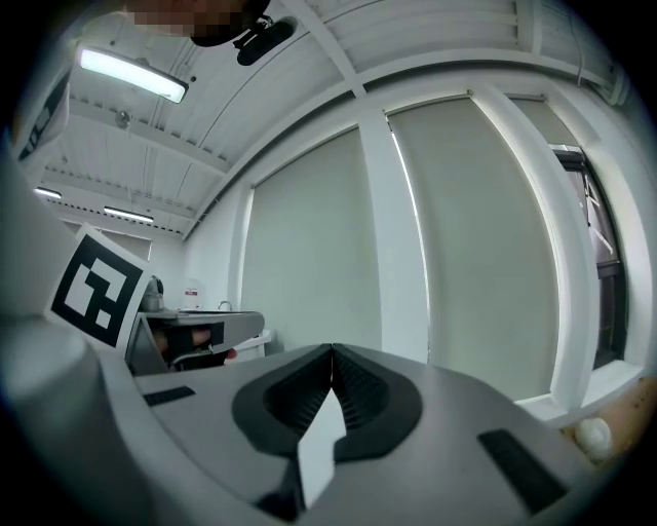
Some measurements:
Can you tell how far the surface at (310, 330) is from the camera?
About 1.073 m.
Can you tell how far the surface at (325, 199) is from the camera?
About 1.182 m.
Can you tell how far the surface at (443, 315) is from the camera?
About 0.669 m.
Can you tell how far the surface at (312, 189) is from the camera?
About 1.285 m.
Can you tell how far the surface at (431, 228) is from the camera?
About 0.758 m.
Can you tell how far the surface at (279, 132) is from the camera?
About 1.285 m.
